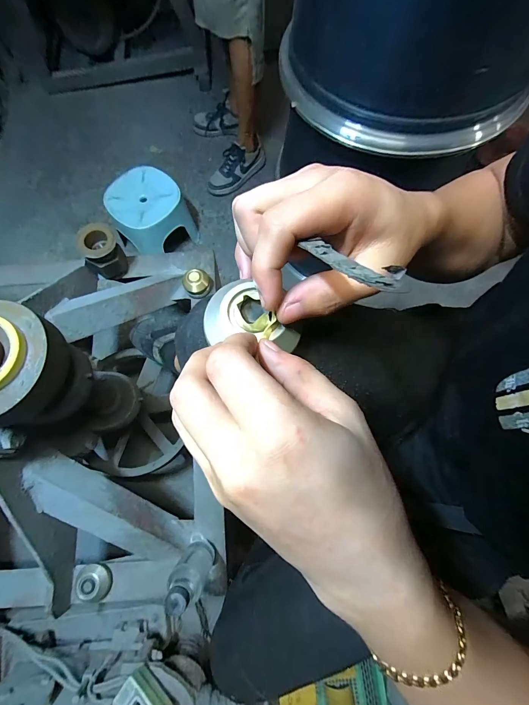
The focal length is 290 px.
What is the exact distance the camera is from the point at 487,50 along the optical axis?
18.25 inches

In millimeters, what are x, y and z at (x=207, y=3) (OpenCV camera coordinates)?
(-148, -855, 759)

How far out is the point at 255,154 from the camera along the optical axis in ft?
3.537

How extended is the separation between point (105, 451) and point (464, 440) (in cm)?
92.2

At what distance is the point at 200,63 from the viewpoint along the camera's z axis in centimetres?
122.0

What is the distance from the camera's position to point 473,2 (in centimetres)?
41.5

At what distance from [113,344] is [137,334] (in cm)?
38.0

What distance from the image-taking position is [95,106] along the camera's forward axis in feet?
3.769

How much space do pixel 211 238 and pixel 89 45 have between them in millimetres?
889

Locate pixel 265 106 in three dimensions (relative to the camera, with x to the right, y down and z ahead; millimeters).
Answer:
(-8, -854, 1073)

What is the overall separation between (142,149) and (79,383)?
113.7 centimetres

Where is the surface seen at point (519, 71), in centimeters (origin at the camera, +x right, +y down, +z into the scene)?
(39.7, -43.9, 51.5)

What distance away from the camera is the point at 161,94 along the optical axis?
1.213 m

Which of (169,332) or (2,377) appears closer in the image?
(2,377)

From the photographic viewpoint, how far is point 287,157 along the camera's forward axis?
30.64 inches

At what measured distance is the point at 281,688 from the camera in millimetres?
331

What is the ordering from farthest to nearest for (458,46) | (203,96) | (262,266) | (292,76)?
(203,96), (292,76), (458,46), (262,266)

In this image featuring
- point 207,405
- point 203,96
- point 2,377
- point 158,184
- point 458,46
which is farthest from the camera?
point 203,96

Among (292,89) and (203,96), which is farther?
(203,96)

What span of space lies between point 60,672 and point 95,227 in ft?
2.793

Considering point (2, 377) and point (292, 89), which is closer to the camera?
point (2, 377)

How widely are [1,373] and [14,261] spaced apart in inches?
38.49

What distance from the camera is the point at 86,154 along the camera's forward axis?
1.128 m
